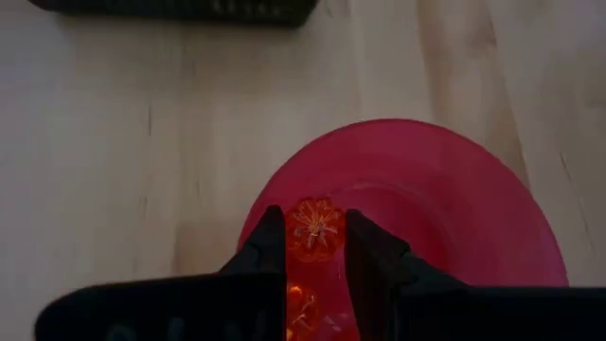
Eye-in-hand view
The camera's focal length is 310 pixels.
Prompt: I'm trying to figure out if the point at <170, 191> or the point at <329, 41> is closer to the camera. Which?
[1] the point at <329, 41> [2] the point at <170, 191>
Response: 2

Prompt: I'm trying to figure out if the point at <482, 137> or the point at <227, 245> is closer to the camera. Which?
[1] the point at <482, 137> [2] the point at <227, 245>
Response: 2

Prompt: I'm trying to figure out if the point at <61, 258> or the point at <506, 254> is closer to the camera. Which?
[1] the point at <61, 258> [2] the point at <506, 254>
Response: 1

Prompt: Less than 7 cm between the lens and the point at <430, 139>?
[1] No [2] Yes
Response: 1

